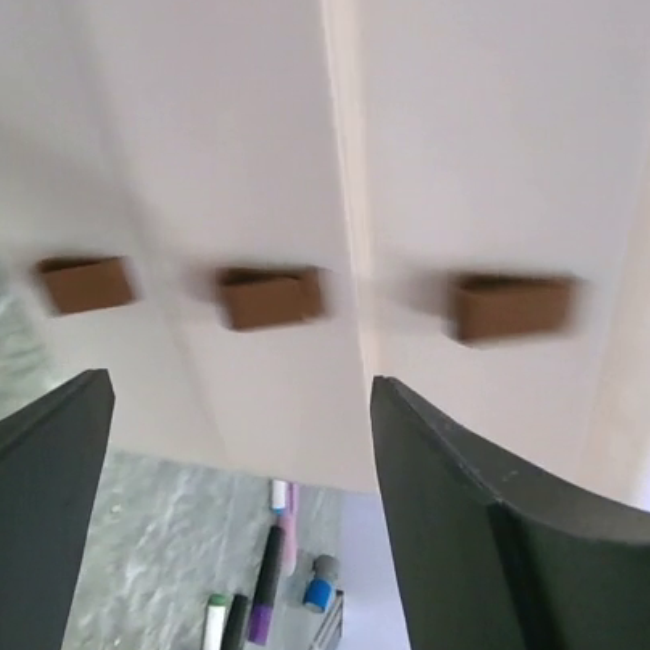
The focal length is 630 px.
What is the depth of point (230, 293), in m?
0.210
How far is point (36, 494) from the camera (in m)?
0.102
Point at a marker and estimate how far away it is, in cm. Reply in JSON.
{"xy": [219, 604], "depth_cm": 49.2}
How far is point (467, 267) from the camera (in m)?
0.188
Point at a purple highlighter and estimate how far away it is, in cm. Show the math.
Location: (269, 576)
Opposite edges: (255, 642), (279, 527)
Size in the image = √((279 - 255)² + (642 - 527)²) = 117 px
Actual size ≈ 10.4 cm
Depth = focal length · actual size / size in the image = 630 · 10.4 / 117 = 56.0 cm
